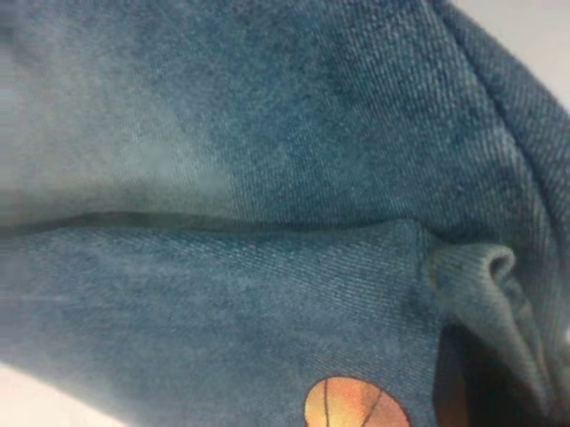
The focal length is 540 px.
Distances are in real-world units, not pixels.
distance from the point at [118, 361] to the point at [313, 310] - 73mm
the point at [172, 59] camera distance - 154mm
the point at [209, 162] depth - 155mm
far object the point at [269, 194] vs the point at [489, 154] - the point at [269, 194]
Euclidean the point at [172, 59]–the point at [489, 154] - 89mm
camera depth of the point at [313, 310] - 150mm
